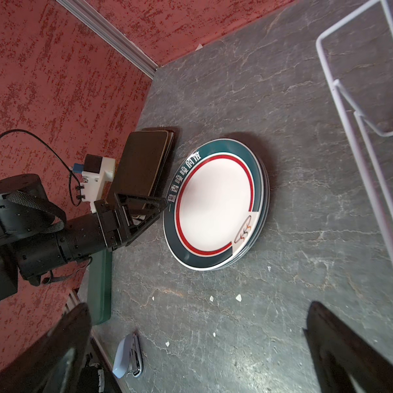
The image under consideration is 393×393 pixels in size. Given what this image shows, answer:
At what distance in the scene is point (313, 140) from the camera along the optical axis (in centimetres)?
29.9

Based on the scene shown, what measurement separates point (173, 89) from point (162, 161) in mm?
230

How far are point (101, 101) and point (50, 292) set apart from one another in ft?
1.83

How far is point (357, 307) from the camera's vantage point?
0.22m

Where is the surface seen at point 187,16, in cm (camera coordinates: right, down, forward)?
(-2.2, -40.6, 52.0)

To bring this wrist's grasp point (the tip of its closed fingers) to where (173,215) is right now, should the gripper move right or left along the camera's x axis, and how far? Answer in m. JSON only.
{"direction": "left", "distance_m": 0.042}

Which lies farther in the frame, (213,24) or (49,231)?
(213,24)

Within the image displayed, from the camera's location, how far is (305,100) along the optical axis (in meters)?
0.32

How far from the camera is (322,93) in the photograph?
307 mm

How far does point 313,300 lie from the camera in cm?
24.9

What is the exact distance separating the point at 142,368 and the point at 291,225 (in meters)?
0.35

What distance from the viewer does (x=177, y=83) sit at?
59.8 cm

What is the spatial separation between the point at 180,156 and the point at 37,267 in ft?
1.05

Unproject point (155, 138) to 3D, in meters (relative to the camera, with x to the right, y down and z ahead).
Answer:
(-0.100, -0.134, 0.536)

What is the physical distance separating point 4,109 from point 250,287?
66.6 centimetres

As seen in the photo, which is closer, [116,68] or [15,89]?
[15,89]

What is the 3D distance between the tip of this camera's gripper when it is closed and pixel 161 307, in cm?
35.0

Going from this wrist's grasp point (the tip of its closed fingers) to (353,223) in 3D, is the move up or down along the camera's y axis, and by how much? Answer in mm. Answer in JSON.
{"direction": "up", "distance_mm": 21}

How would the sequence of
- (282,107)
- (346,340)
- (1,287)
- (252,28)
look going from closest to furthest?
(346,340)
(1,287)
(282,107)
(252,28)

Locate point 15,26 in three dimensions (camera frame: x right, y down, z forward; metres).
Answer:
(-0.437, -0.385, 0.522)

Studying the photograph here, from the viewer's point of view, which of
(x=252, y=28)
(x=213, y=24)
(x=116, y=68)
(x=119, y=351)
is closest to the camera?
(x=119, y=351)

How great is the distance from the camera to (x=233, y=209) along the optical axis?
0.35 meters

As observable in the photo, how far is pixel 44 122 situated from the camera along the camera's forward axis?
0.59 m

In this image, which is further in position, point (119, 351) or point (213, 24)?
point (213, 24)

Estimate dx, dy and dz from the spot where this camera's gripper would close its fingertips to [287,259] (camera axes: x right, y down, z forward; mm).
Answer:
(116, 26, 185)

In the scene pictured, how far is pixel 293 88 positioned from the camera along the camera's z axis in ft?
1.12

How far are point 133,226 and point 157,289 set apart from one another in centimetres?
17.7
